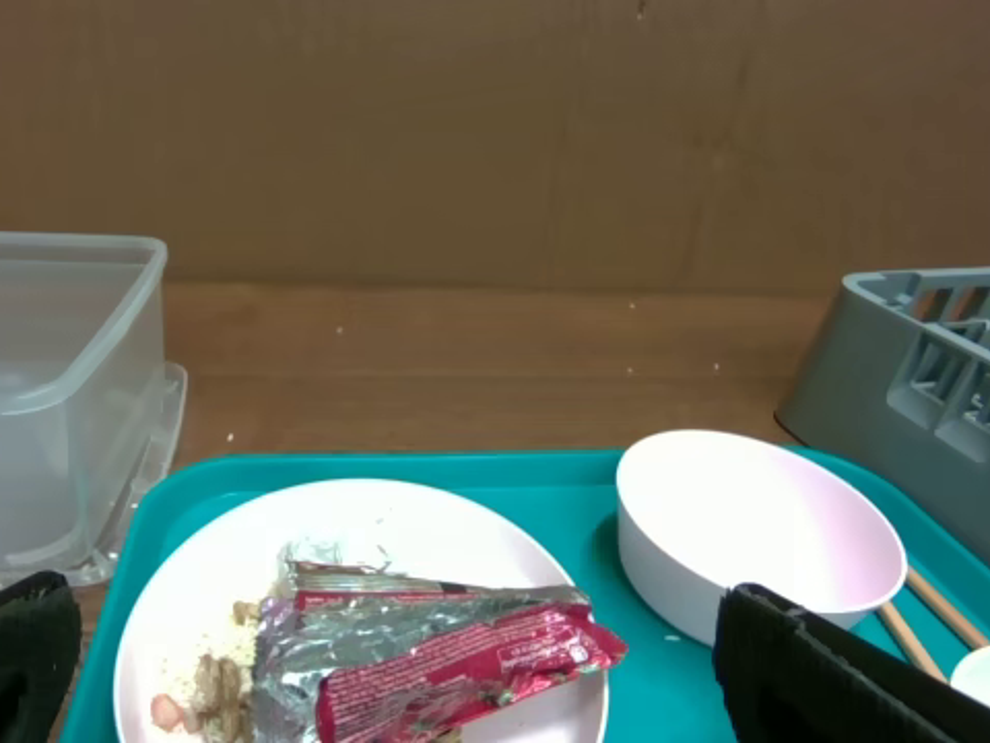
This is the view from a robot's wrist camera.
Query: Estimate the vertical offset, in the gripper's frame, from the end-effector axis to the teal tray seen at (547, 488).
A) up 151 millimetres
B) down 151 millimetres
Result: B
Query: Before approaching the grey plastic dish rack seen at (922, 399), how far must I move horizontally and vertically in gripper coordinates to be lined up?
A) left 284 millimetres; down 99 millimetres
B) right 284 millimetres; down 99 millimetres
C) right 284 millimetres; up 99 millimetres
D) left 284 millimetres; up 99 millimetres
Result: B
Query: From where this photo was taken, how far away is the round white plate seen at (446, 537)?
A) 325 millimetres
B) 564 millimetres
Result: A
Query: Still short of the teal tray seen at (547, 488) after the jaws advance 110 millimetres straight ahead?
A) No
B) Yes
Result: B
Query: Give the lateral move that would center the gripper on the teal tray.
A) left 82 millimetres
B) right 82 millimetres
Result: B
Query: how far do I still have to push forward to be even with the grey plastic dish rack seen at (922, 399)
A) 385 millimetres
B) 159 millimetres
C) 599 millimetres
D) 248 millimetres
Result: D
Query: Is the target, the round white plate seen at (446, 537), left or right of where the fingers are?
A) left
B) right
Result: B
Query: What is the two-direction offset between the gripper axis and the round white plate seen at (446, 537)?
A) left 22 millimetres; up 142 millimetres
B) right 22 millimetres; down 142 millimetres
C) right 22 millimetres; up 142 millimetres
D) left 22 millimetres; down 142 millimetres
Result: B
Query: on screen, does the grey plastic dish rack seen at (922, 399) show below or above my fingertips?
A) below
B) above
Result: B
